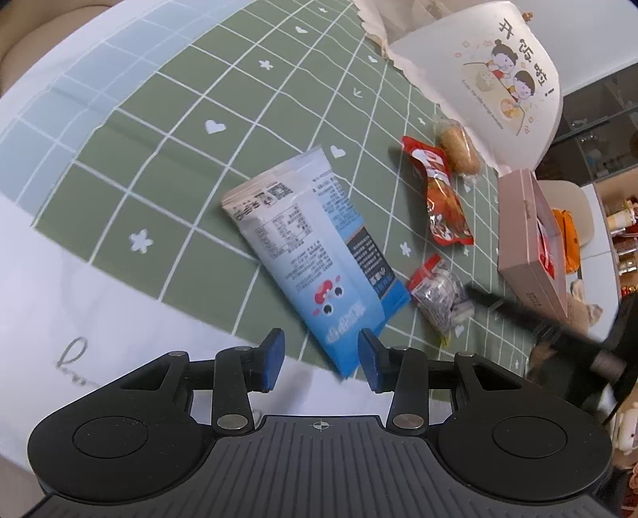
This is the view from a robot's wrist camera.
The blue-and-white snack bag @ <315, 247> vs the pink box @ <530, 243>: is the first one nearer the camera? yes
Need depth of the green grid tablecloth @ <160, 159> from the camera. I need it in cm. 16.5 cm
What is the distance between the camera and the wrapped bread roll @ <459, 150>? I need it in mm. 318 mm
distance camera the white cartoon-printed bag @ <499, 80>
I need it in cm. 36.2 cm
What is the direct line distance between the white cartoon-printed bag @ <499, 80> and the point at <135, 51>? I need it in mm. 512 mm
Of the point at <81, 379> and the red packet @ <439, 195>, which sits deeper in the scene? the red packet @ <439, 195>
